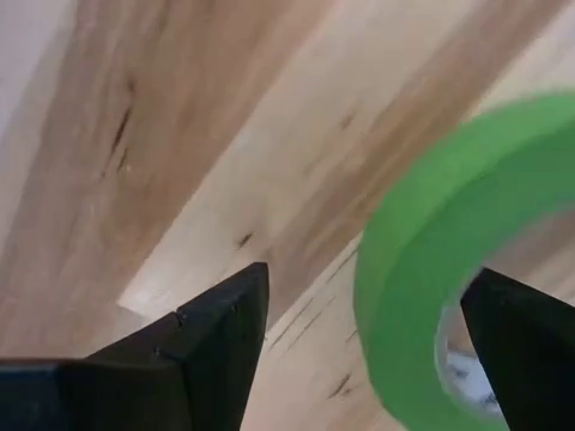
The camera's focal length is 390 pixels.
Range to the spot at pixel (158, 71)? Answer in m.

Close to 0.100 meters.

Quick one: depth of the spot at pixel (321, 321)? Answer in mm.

I'd say 136 millimeters.

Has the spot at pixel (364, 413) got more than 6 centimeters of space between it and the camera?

Yes

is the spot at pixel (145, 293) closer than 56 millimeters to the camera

No

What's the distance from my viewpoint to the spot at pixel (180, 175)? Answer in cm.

The camera is 11.2 centimeters from the spot at pixel (180, 175).

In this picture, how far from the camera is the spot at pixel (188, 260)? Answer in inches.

The camera is 4.9 inches from the spot at pixel (188, 260).

